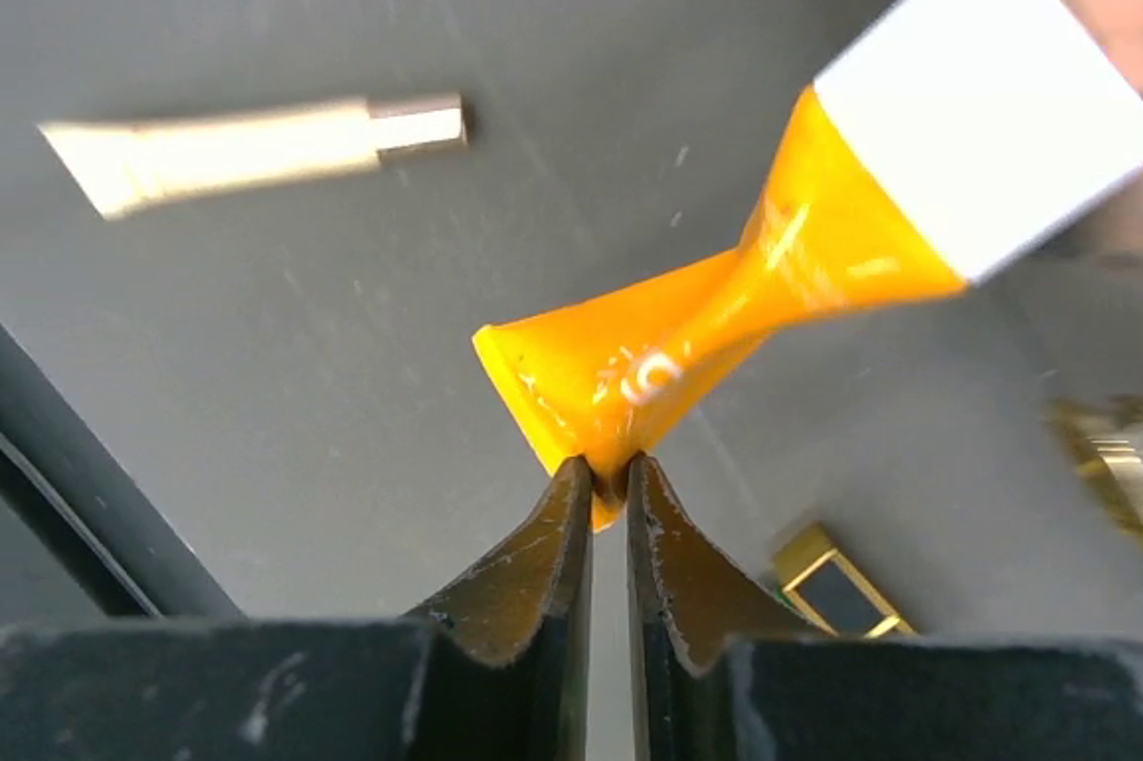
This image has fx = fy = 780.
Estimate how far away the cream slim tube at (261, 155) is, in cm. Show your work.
Actual size ≈ 12.6 cm
Endpoints: (69, 171), (463, 140)
Size in the image = sqrt((463 - 69)^2 + (171 - 140)^2) = 395 px
Depth = focal length * actual size / size in the image = 780 * 12.6 / 395 = 24.9 cm
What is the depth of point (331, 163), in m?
0.243
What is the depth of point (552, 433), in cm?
13.7
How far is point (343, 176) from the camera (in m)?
0.256
